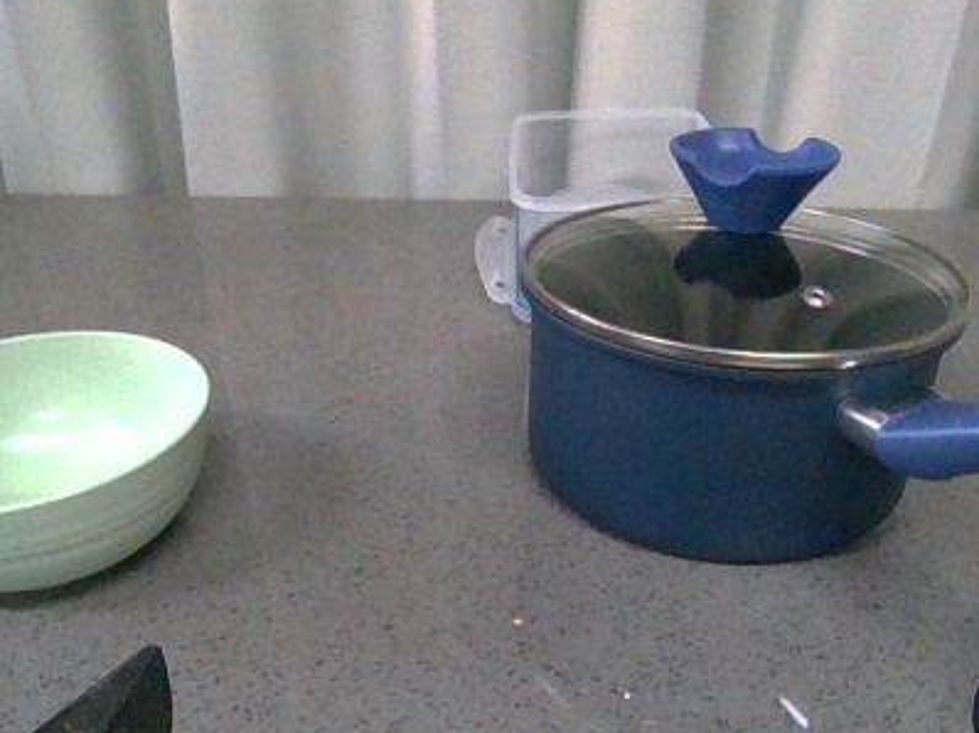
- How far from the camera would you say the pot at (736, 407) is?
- Close to 0.328 m.
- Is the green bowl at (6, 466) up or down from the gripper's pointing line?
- The gripper should go down.
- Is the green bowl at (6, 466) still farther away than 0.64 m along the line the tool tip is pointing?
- No
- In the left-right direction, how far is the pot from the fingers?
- Should be 0.079 m right.
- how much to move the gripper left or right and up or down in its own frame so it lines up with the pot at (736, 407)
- Shift 0.079 m right and 0.081 m down.
